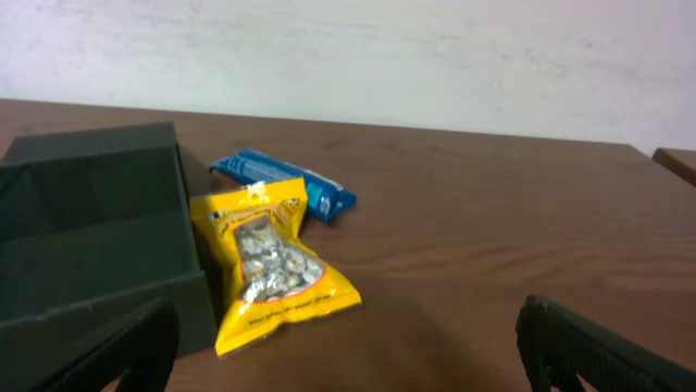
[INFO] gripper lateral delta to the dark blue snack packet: 110 mm left
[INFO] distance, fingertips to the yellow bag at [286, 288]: 184 mm
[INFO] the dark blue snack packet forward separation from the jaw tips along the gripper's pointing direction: 309 mm
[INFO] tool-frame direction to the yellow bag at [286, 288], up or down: down
